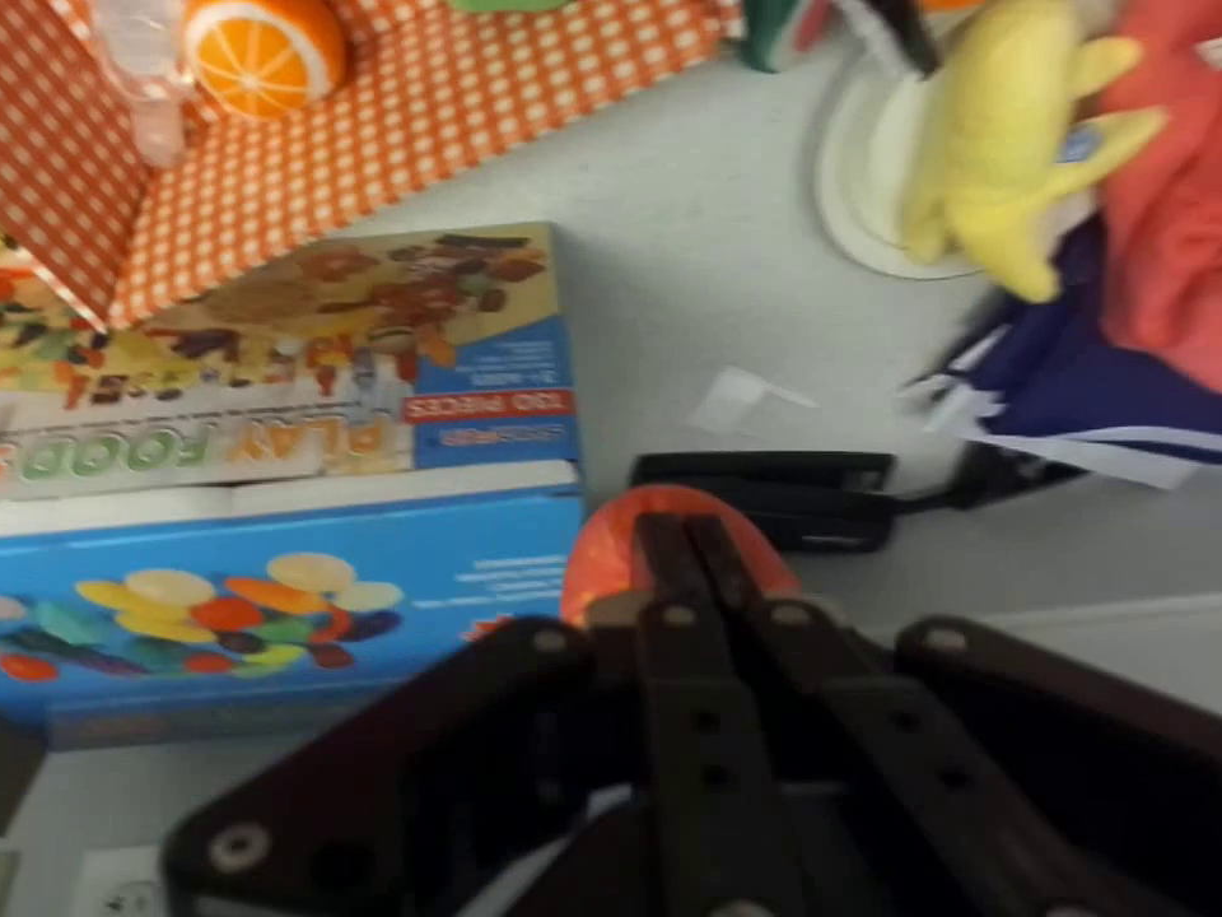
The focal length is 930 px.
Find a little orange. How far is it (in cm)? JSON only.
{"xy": [261, 42], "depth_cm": 34.4}
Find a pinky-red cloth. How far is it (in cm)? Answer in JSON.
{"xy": [1206, 201], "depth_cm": 40.5}
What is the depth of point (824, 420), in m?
0.564
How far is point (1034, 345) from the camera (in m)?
0.479
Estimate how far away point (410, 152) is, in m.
0.331
